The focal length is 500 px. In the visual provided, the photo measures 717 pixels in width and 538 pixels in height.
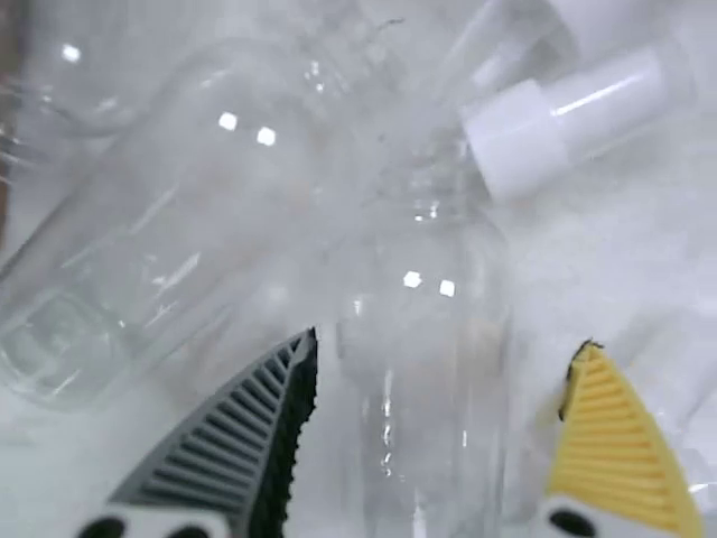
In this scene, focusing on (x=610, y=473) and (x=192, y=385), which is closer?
(x=610, y=473)

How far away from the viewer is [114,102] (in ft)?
0.442

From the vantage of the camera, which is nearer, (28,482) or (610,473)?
(610,473)

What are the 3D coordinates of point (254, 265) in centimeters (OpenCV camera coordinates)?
(-3.0, -0.3, 14.3)

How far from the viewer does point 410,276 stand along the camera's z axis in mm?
137

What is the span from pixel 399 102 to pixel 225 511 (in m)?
0.094

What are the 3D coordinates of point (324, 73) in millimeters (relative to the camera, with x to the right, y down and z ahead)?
(-9, -49, 123)

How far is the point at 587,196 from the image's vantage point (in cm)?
12.3

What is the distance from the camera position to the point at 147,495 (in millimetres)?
80

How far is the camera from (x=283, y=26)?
121 mm

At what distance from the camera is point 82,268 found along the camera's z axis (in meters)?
0.153

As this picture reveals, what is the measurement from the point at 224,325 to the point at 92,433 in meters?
0.070

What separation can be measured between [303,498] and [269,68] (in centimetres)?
13.4

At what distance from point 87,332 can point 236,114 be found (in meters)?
0.086

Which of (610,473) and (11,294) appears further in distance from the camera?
(11,294)

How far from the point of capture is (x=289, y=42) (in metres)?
0.122

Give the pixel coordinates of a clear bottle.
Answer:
(421, 279)

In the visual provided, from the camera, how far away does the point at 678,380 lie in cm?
13.6
